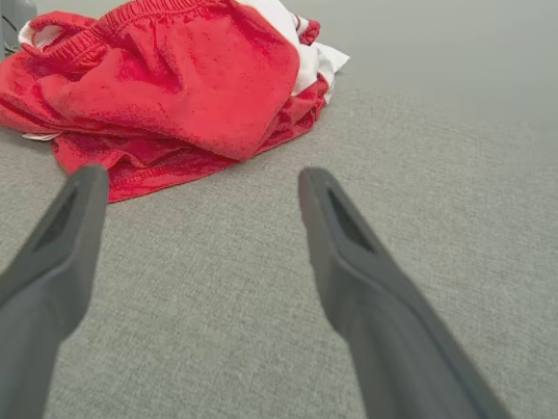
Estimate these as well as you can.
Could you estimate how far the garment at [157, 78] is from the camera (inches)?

11.8

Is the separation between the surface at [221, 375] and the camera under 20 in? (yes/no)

Yes.

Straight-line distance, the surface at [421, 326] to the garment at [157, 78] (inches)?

10.2

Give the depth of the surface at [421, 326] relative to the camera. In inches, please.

3.0

